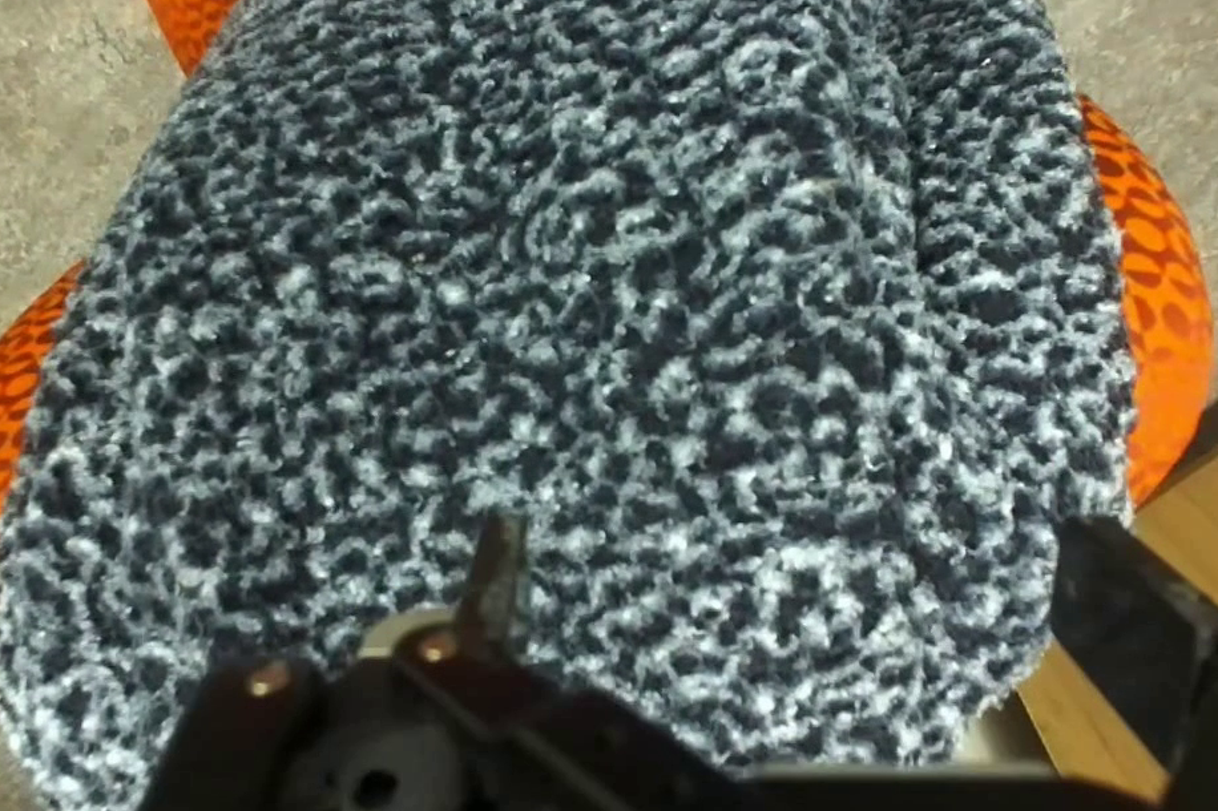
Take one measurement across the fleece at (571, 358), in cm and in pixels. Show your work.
True size ≈ 29.4 cm
Opposite edges: (28, 423), (1120, 293)
Size in pixels = √((1120 − 28)² + (423 − 293)²) = 1100 px
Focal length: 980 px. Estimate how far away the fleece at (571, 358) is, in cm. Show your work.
Depth = focal length × true size ÷ size in pixels = 980 × 29.4 ÷ 1100 = 26.2 cm
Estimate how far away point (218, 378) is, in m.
0.250
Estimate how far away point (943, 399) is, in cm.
24.2
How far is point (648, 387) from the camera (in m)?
0.235
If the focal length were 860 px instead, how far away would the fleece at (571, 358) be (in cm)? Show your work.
Depth = focal length × true size ÷ size in pixels = 860 × 29.4 ÷ 1100 = 23.0 cm
